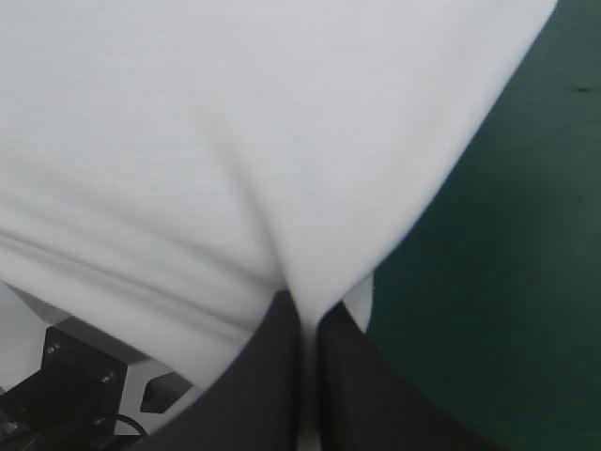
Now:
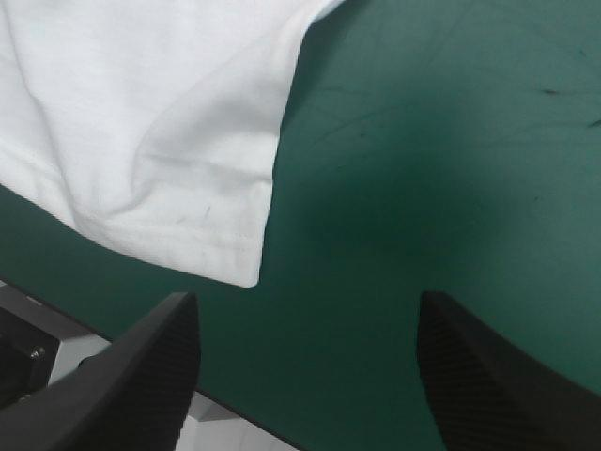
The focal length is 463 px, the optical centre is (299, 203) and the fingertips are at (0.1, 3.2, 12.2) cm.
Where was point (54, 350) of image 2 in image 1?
[123, 375]
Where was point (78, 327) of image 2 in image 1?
[143, 353]
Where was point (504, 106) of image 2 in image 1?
[537, 109]
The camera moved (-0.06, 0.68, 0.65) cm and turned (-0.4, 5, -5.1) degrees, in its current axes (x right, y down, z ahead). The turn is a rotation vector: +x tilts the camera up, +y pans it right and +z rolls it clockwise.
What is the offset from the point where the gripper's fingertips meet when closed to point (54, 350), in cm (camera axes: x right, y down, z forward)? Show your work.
Match in image 1: (123, 375)
Lens distortion: small
With the camera's turn undone = (123, 375) rotated by (0.4, -5, 5.1) degrees = (60, 359)
Parallax in y = 359 - 350 = 9 px, too small to triangulate
Depth by eye ~ 24.6 cm
Right of the camera ~ -12.8 cm
Down from the camera ~ 7.7 cm
From the fingertips = (right, down, depth) - fingertips = (-12.8, 7.7, 24.6) - (0.1, 3.2, 12.2) = (-12.9, 4.5, 12.4) cm
Is that point where the fingertips would close? no
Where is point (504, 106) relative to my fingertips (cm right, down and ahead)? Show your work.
Match in image 1: (537, 109)
Lens distortion: small
With the camera's turn undone = (537, 109) rotated by (0.4, -5, 5.1) degrees = (495, 128)
Parallax in y = 128 - 106 = 22 px
Pixels from centre = 128 - 203 = -75 px
Depth = (focal length * move down - pixels from centre * move ahead) / parallax = (463 * 0.68 - (-75) * 0.65) / 22 = (314.84 - (-48.75)) / 22 = 363.59 / 22 = 16.5 cm
Right of the camera = (x - centre x) * depth / focal length = (504 - 299) * 16.5 / 463 = 7.3 cm
Down from the camera = (y - centre y) * depth / focal length = (106 - 203) * 16.5 / 463 = -3.5 cm
From the fingertips = (right, down, depth) - fingertips = (7.3, -3.5, 16.5) - (0.1, 3.2, 12.2) = (7.2, -6.7, 4.3) cm
Is that point where the fingertips would close? no
